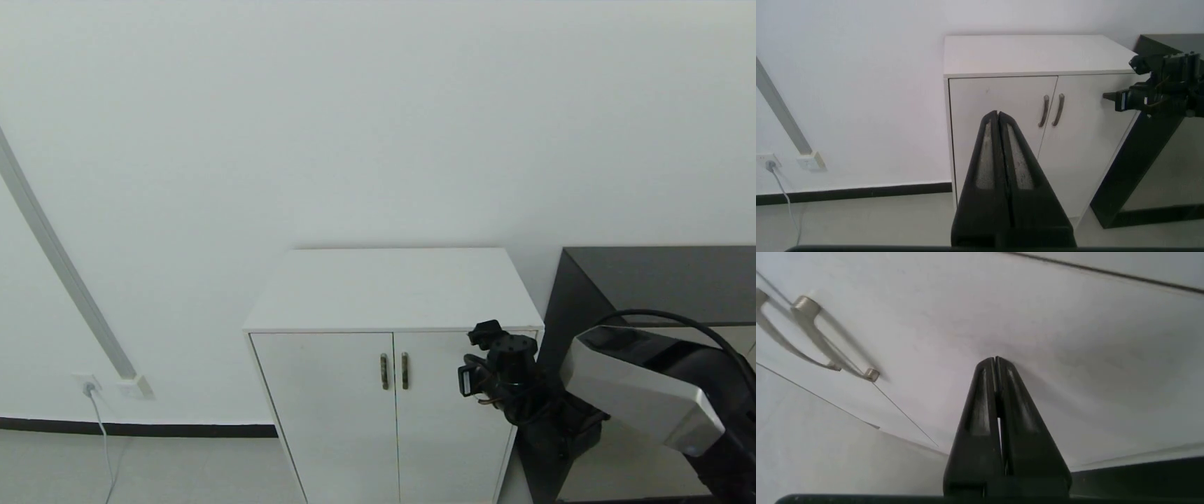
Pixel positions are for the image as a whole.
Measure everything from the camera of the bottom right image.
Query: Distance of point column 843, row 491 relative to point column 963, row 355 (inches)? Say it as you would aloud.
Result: thirty-five inches
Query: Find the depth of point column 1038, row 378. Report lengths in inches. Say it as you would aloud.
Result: seven inches
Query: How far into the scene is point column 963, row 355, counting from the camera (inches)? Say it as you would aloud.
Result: seven inches
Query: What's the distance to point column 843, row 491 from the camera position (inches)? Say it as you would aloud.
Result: thirty-two inches
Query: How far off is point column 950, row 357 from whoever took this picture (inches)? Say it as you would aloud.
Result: eight inches
